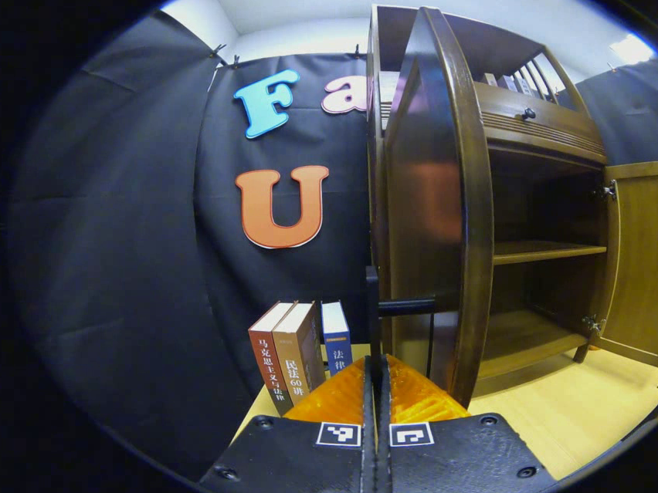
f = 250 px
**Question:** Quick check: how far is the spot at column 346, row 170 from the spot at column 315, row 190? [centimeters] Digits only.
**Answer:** 13.0

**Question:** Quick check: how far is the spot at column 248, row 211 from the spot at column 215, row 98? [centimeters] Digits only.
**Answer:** 56.3

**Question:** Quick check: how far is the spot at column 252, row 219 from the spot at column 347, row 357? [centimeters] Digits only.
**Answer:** 61.2

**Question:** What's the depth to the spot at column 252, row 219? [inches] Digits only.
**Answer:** 31.7

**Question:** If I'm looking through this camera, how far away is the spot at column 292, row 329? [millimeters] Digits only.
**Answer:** 358

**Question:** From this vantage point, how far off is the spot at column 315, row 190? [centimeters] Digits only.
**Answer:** 80.7

